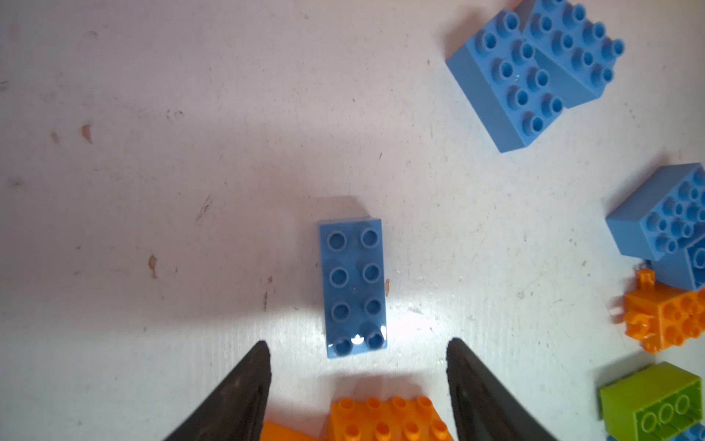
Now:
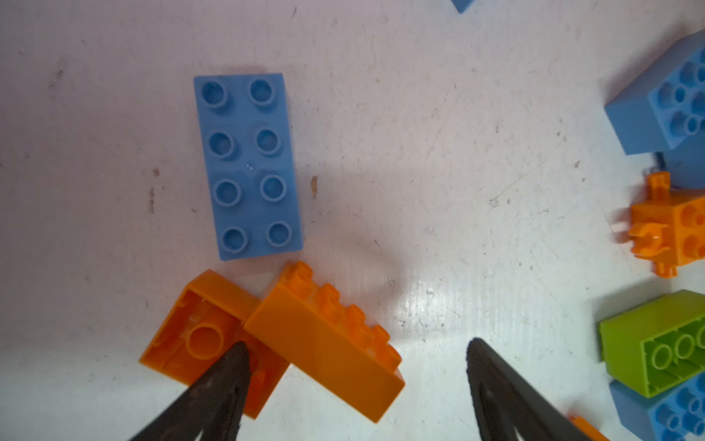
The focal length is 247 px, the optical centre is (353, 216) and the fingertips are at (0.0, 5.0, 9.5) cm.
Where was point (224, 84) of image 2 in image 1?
[345, 234]
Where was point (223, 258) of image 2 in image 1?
[330, 357]
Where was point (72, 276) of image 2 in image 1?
[201, 363]
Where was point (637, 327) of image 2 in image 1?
[629, 395]
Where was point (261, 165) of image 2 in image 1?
[366, 291]
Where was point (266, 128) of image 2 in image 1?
[372, 264]
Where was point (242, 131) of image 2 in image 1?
[354, 266]
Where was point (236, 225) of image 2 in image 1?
[345, 336]
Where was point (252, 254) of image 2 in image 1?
[354, 354]
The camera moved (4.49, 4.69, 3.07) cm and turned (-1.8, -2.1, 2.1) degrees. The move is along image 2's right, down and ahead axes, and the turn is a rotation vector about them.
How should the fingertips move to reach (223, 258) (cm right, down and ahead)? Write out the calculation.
Same point in image 1: (330, 357)
Lens distortion: small
Corrected for the turn = (330, 357) rotated by (1.8, 2.1, -2.1) degrees = (344, 347)
Shift in x = 344 - 223 = 121 px
Pixels from centre = 344 - 353 = -9 px
Depth = (focal length * move right - pixels from centre * move ahead) / shift = (247 * 4.49 - (-9) * 3.07) / 121 = (1109.03 - (-27.63)) / 121 = 1136.66 / 121 = 9.4 cm
Right of the camera = (x - centre x) * depth / focal length = (223 - 353) * 9.4 / 247 = -4.9 cm
Down from the camera = (y - centre y) * depth / focal length = (258 - 216) * 9.4 / 247 = 1.6 cm
Offset = (right, down, depth) - fingertips = (-4.9, 1.6, 9.4) - (0.0, 5.0, 9.5) = (-4.9, -3.4, -0.1) cm
If I closed now, would that point be between the fingertips? no
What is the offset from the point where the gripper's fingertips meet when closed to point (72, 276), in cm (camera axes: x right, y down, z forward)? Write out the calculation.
Same point in image 1: (201, 363)
Lens distortion: small
Corrected for the turn = (201, 363) rotated by (1.8, 2.1, -2.1) degrees = (221, 355)
Shift in x = 221 - 72 = 149 px
Pixels from centre = 221 - 353 = -132 px
Depth = (focal length * move right - pixels from centre * move ahead) / shift = (247 * 4.49 - (-132) * 3.07) / 149 = (1109.03 - (-405.24)) / 149 = 1514.27 / 149 = 10.2 cm
Right of the camera: about -11.7 cm
Down from the camera: about 2.3 cm
Offset = (right, down, depth) - fingertips = (-11.7, 2.3, 10.2) - (0.0, 5.0, 9.5) = (-11.7, -2.7, 0.7) cm
If I closed now, would that point be between the fingertips? no
